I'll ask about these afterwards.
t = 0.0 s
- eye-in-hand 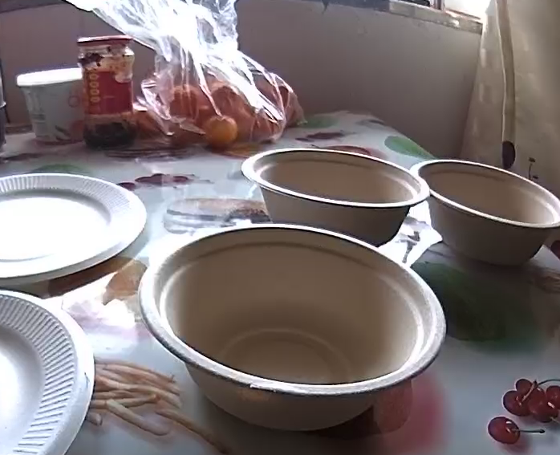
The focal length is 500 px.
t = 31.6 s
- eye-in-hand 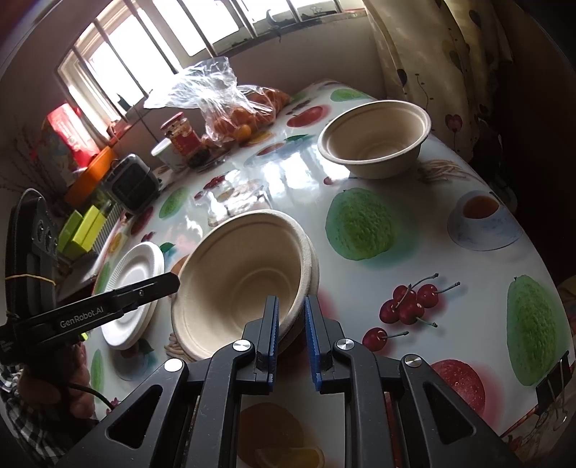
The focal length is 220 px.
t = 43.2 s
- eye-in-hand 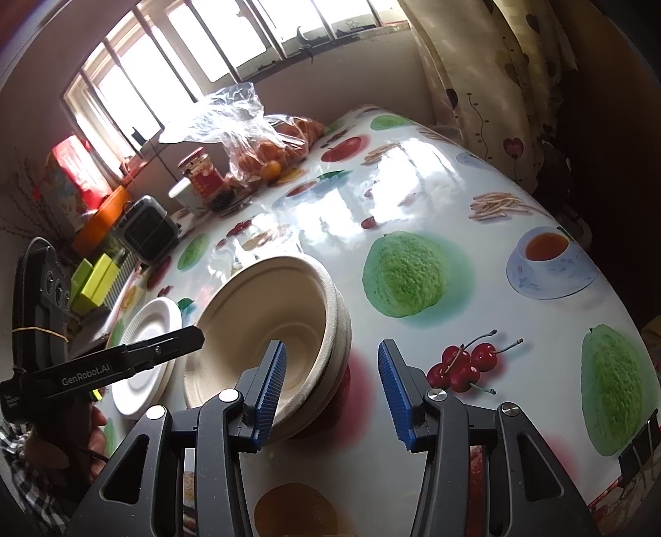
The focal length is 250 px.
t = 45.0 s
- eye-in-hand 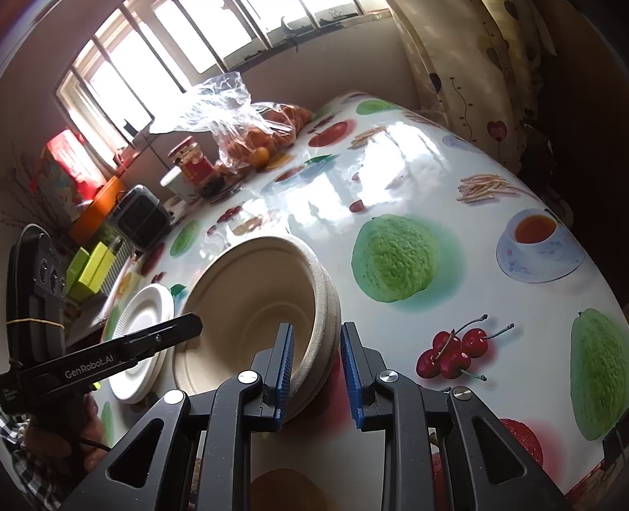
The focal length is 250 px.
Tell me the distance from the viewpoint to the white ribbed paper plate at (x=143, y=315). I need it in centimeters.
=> 28.8
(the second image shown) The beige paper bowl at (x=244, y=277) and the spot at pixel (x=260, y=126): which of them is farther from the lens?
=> spot at pixel (x=260, y=126)
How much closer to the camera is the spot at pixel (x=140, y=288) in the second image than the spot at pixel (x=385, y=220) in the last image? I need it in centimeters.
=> 7.6
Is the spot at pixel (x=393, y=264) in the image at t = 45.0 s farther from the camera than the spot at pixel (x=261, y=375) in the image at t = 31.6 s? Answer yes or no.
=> yes
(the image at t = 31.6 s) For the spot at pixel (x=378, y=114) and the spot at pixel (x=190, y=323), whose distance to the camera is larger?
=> spot at pixel (x=378, y=114)
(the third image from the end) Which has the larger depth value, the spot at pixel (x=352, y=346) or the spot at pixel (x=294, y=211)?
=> spot at pixel (x=294, y=211)
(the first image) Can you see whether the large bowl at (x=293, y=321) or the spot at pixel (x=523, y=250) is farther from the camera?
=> spot at pixel (x=523, y=250)
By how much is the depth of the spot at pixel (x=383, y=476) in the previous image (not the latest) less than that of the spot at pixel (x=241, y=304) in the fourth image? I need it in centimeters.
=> 7.3
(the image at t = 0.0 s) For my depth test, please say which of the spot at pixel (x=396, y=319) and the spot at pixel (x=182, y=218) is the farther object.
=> spot at pixel (x=182, y=218)
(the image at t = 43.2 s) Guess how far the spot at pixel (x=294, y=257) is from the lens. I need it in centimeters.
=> 16.8
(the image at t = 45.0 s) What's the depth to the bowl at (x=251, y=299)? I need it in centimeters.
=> 18.9
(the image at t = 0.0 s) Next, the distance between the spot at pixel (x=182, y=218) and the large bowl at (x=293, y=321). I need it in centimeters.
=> 15.5
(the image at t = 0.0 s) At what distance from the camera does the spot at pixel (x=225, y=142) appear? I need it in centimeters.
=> 57.6
